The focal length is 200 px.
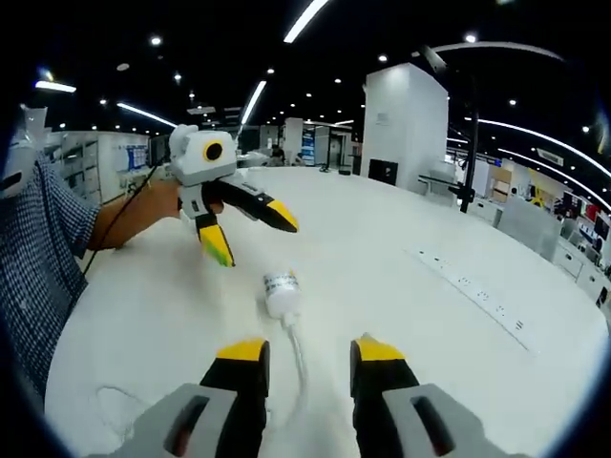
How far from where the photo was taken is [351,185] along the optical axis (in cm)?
98.8

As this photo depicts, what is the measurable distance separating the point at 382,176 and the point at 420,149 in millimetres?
741

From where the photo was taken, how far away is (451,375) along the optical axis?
0.392 feet

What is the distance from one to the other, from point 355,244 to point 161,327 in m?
0.33

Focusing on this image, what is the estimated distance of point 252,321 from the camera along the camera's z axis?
18.9cm

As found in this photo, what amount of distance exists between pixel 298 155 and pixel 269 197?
240.61 inches

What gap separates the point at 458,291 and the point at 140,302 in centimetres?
44.0

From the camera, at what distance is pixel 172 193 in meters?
0.23

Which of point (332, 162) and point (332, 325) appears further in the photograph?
point (332, 162)

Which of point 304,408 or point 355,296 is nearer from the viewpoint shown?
point 304,408

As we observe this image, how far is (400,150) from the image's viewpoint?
2.38 m

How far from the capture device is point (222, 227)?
40.5 cm

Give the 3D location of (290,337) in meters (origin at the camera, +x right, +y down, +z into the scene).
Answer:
(-0.016, 0.091, 0.174)

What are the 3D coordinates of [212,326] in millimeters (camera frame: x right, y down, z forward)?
(-96, 87, 173)

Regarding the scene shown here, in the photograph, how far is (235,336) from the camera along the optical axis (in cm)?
16.7

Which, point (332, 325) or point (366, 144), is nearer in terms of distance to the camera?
point (332, 325)

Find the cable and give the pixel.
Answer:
(298, 354)

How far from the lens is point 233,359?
77mm

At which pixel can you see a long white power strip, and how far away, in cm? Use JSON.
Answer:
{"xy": [470, 291], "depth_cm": 23.1}

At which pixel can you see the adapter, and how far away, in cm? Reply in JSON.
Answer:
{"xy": [280, 291], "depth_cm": 18.4}
